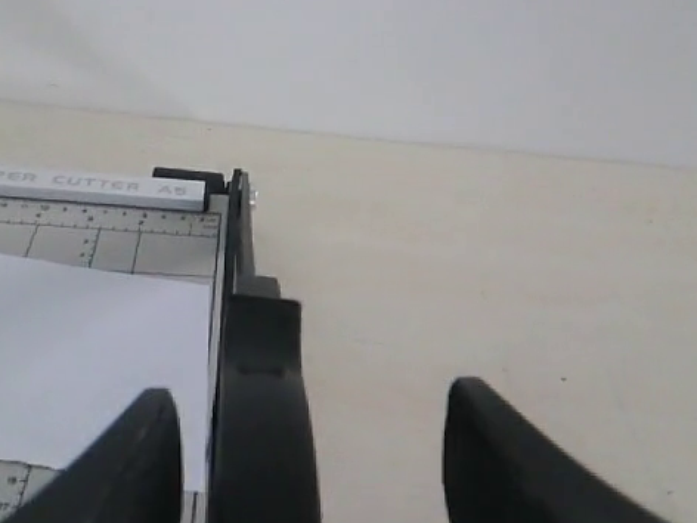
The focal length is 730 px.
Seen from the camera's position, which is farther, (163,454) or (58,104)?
(58,104)

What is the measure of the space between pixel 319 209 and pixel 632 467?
0.787ft

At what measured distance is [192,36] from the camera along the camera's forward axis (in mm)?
502

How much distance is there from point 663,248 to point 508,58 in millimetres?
171

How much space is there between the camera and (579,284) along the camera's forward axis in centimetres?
47.1

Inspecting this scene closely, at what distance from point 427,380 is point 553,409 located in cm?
6.5

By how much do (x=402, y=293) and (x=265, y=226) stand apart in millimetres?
99

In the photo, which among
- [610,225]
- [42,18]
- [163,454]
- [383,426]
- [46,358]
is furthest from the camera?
[610,225]

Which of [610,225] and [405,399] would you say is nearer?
[405,399]

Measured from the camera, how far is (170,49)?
50.8 cm

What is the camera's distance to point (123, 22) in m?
0.493

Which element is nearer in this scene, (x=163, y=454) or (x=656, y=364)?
(x=163, y=454)

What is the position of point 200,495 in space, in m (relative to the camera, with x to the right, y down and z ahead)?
(-0.055, 0.086, 0.270)

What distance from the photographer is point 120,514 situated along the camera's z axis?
85 millimetres

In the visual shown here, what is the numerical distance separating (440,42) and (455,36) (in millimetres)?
11

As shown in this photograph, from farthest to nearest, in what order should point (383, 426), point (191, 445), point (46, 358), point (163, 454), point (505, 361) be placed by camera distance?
point (505, 361) > point (383, 426) > point (46, 358) > point (191, 445) > point (163, 454)

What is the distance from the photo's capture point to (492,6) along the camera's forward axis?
49.7cm

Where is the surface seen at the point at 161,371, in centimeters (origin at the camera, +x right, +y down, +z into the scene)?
(-8.0, 4.7, 31.0)

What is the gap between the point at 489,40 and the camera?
1.689ft

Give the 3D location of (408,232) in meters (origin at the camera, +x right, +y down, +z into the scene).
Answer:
(0.039, -0.019, 0.484)

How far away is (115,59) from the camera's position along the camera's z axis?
51.2 centimetres

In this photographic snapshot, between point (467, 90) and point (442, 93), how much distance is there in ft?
0.060

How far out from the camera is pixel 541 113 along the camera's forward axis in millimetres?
560
